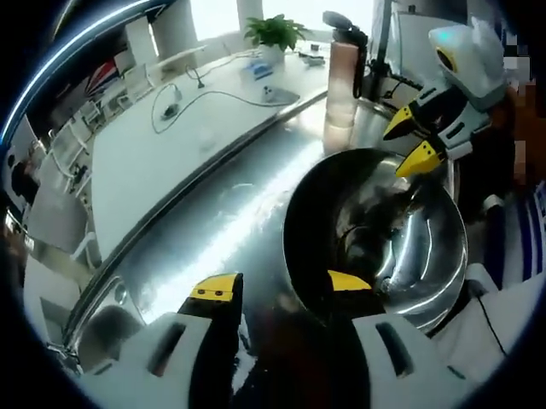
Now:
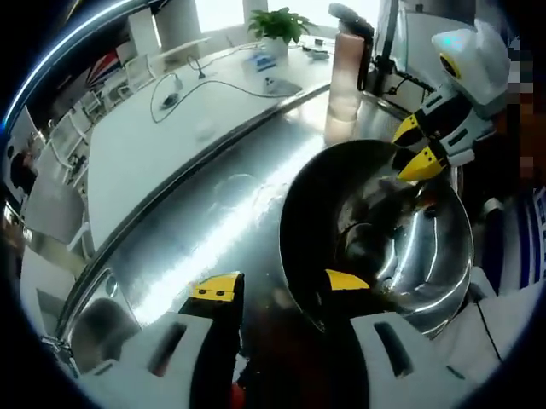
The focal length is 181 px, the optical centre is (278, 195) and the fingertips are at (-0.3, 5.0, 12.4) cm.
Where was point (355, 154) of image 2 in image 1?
[352, 163]
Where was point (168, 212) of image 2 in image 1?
[174, 221]
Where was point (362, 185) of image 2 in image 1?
[359, 191]
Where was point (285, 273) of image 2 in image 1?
[290, 276]
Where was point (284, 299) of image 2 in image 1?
[289, 304]
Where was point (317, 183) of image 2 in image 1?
[317, 192]
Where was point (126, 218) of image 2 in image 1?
[133, 227]
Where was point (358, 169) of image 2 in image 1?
[356, 176]
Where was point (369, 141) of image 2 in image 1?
[365, 149]
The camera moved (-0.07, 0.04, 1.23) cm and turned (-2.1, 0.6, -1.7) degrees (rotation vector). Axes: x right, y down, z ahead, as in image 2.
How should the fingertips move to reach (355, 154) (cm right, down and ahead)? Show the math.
Same point in image 1: (352, 163)
Lens distortion: small
Corrected for the turn = (352, 163) rotated by (2.1, -0.6, 1.7) degrees = (351, 158)
Disparity in x = 351 − 355 = -4 px, too small to triangulate
Depth by eye ≈ 16.7 cm
Right of the camera ≈ 7.7 cm
Down from the camera ≈ -4.2 cm
Offset = (right, down, depth) − fingertips = (7.7, -4.2, 16.7) − (-0.3, 5.0, 12.4) = (8.0, -9.2, 4.3) cm
Would the fingertips close on that exact spot? no
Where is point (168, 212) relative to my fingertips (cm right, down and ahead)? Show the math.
Same point in image 1: (174, 221)
Lens distortion: too large to triangulate
Depth by eye ≈ 23.5 cm
Right of the camera ≈ -16.5 cm
Down from the camera ≈ 2.5 cm
Offset = (right, down, depth) − fingertips = (-16.5, 2.5, 23.5) − (-0.3, 5.0, 12.4) = (-16.2, -2.5, 11.1) cm
Would the fingertips close on that exact spot? no
